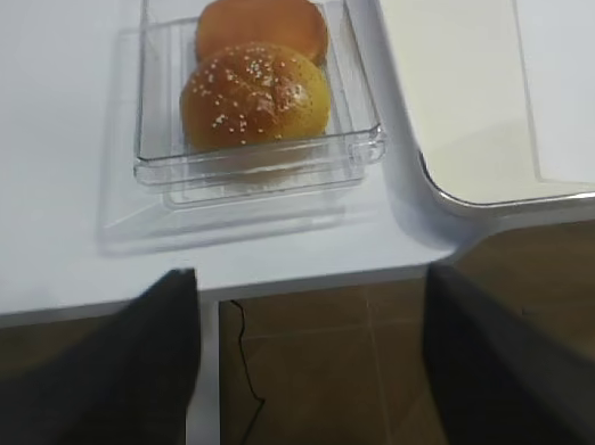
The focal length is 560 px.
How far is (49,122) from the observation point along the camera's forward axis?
0.374 meters

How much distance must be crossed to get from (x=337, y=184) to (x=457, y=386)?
9.44 inches

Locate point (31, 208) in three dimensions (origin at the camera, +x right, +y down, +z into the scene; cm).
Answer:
(-15.9, -0.8, 33.8)

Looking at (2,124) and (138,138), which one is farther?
(2,124)

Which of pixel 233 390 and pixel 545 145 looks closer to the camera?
pixel 545 145

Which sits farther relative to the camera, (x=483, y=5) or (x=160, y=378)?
(x=483, y=5)

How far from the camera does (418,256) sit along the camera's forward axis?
12.03 inches

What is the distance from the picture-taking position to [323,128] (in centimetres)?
33.4

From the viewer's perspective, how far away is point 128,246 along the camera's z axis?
32.0 centimetres

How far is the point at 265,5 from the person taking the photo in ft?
1.285

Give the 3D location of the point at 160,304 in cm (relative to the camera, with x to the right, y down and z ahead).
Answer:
(-2.4, 1.4, 9.9)

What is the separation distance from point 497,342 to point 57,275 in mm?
280

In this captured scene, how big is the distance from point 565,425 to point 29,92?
40.9cm

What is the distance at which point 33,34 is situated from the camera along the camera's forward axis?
0.424 m

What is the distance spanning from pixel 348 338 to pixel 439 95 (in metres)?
0.831

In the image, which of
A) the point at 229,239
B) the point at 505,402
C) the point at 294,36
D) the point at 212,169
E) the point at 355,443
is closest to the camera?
the point at 505,402

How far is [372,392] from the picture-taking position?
3.539 feet

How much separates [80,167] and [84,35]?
0.419 ft

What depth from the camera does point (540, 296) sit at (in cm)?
116.3

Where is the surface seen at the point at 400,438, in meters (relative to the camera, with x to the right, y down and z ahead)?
(0.187, 0.391, 1.034)

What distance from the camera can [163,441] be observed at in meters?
0.100

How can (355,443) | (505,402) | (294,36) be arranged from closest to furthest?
(505,402)
(294,36)
(355,443)

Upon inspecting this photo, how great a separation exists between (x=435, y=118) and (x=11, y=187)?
0.268 metres
